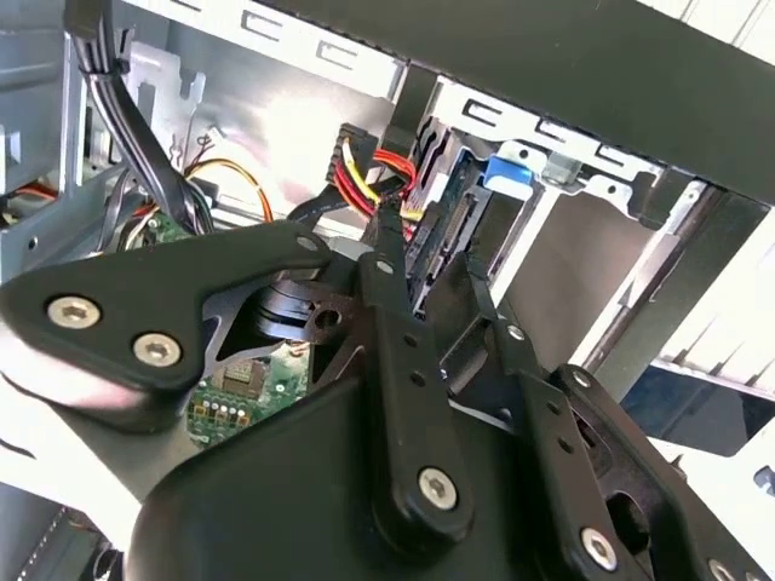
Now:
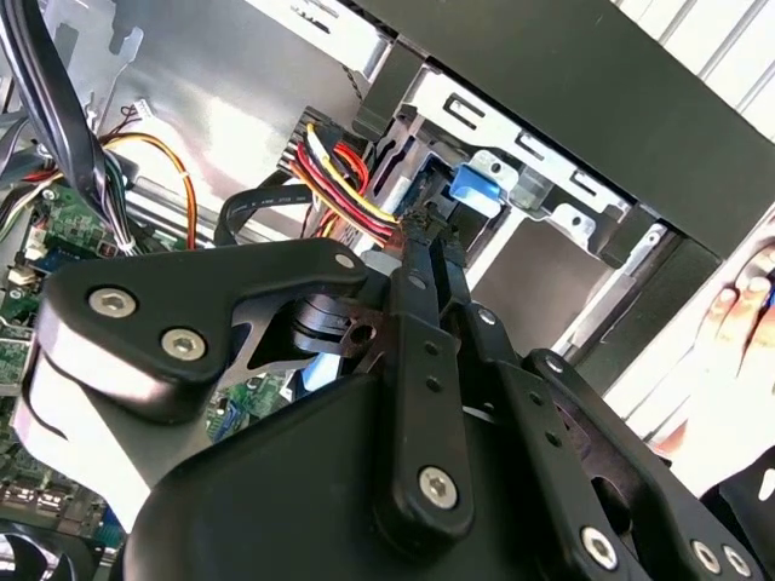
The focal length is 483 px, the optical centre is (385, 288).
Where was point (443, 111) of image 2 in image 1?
[463, 116]
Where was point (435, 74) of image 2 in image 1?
[450, 85]
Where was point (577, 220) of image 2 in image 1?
[612, 189]
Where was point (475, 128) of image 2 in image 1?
[495, 126]
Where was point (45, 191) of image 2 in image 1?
[150, 221]
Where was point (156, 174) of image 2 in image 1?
[234, 191]
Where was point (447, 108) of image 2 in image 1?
[466, 112]
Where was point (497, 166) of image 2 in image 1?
[524, 152]
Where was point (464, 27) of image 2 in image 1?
[468, 40]
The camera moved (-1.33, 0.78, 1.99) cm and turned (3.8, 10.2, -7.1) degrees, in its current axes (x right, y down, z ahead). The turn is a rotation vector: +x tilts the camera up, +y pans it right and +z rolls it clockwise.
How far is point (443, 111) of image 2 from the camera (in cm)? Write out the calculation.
In image 1: (463, 116)
Lens distortion: small
Without the rotation = (463, 116) rotated by (-3.8, -10.2, 7.1) degrees = (394, 159)
Disparity in x = 394 - 443 = -49 px
Pixels from centre = 394 - 385 = 9 px
Depth = (focal length * move right - pixels from centre * move ahead) / disparity = (483 * (-1.33) - 9 * 1.99) / (-49) = (-642.39 - 17.91) / (-49) = -660.3 / (-49) = 13.5 cm
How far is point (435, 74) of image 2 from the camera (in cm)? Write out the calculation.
In image 1: (450, 85)
Lens distortion: small
Without the rotation = (450, 85) rotated by (-3.8, -10.2, 7.1) degrees = (385, 128)
Disparity in y = 128 - 74 = 54 px
Pixels from centre = 128 - 288 = -160 px
Depth = (focal length * move down - pixels from centre * move ahead) / disparity = (483 * 0.78 - (-160) * 1.99) / 54 = (376.74 - (-318.4)) / 54 = 695.14 / 54 = 12.9 cm
